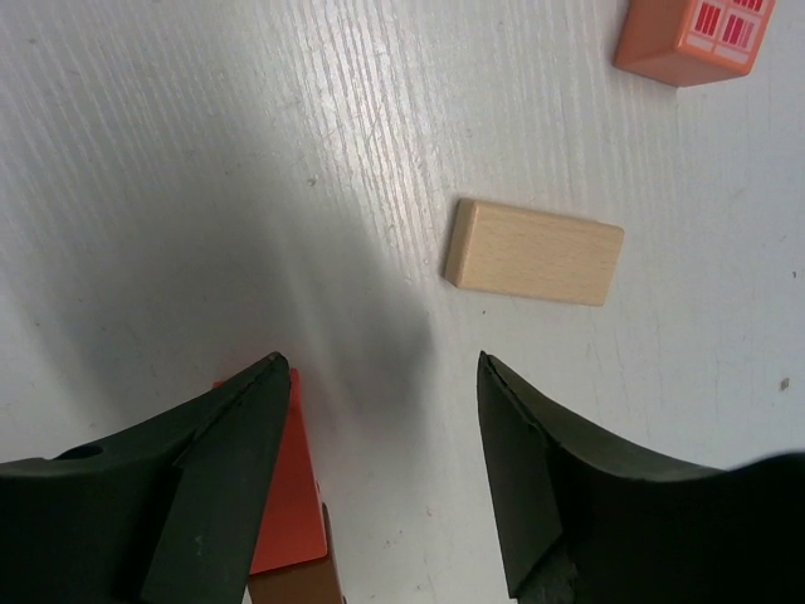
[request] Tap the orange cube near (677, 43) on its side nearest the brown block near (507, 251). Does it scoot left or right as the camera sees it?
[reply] Right.
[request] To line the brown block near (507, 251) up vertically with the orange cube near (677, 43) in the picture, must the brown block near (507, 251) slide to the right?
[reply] Yes.
